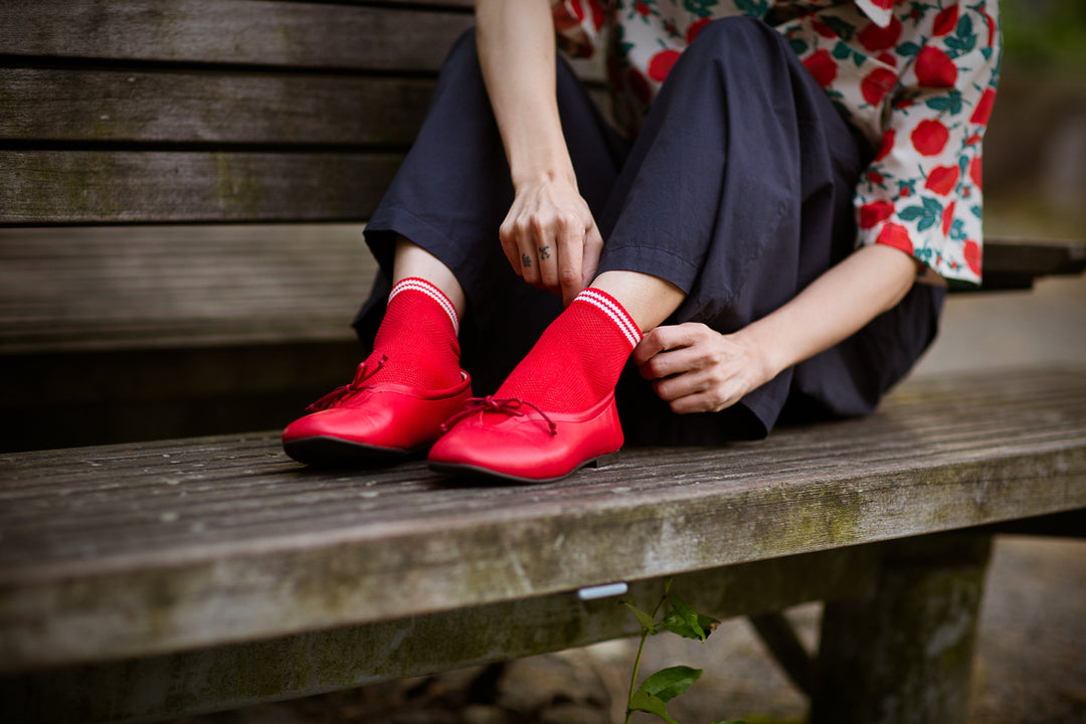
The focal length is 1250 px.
Depth to the spot at pixel (x=912, y=520), please. Report lengths in feet. A rough figure will do.
4 ft
Depth to the shoe bow near (x=498, y=407), please. Report lengths in feet. A rough figure will do.
4 ft
Depth to the red shoe near (x=525, y=440), please. Report lengths in feet. A rough figure will do.
4 ft
